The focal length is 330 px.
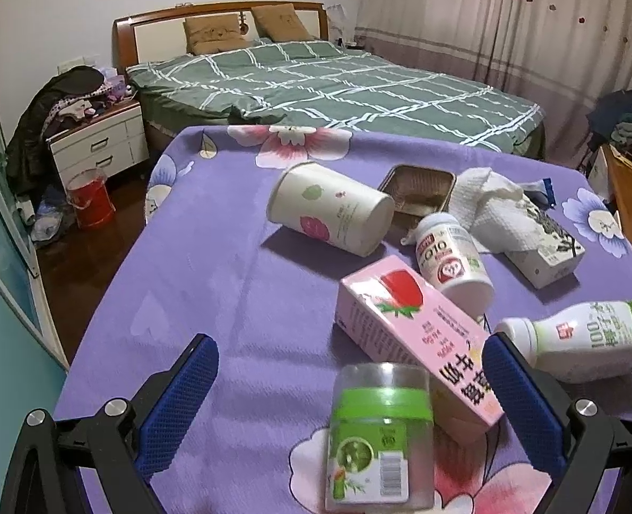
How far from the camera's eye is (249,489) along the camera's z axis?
0.450ft

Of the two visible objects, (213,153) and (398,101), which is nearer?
(213,153)

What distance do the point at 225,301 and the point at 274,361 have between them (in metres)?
0.063

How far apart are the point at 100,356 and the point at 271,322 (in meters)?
0.131

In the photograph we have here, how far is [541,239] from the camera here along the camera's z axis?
250 mm

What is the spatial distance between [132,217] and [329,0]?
2.631 m

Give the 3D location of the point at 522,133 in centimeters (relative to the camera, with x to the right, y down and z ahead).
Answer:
(92.1, -56.1, 118.3)

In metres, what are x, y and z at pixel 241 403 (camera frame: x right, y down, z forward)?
(-0.045, 0.085, 0.175)

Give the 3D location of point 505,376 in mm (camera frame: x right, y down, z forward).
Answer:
(60, 39, 87)

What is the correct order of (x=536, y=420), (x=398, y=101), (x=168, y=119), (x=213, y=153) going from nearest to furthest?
(x=536, y=420) → (x=213, y=153) → (x=398, y=101) → (x=168, y=119)

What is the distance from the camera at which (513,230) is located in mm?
260

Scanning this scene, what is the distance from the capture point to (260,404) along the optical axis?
17.6cm

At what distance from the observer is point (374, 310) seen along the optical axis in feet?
0.590

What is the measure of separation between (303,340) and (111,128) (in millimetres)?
1838

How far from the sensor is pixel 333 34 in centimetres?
272.6

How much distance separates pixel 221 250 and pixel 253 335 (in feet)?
0.308

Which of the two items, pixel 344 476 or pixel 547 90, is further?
pixel 547 90

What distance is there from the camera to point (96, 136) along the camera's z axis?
1.396 metres

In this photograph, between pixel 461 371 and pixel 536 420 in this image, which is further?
pixel 461 371

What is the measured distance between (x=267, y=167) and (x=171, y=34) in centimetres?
207.5

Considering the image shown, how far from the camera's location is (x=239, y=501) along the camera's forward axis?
0.131 meters

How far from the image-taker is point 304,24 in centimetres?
235.6

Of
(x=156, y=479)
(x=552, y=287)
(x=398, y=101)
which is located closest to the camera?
(x=156, y=479)
